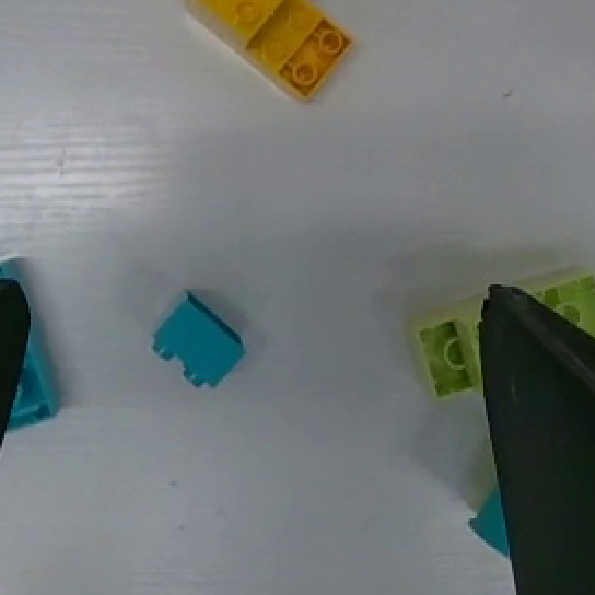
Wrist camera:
Could you tell me whether the small cyan brick located at column 197, row 342 would fit into a gap 0.043 m wide?
Yes
How far does the camera sit from the orange-yellow brick located at column 270, row 12?
Around 0.317 m
What's the camera's distance to the small cyan brick located at column 197, row 342?
Around 0.327 m
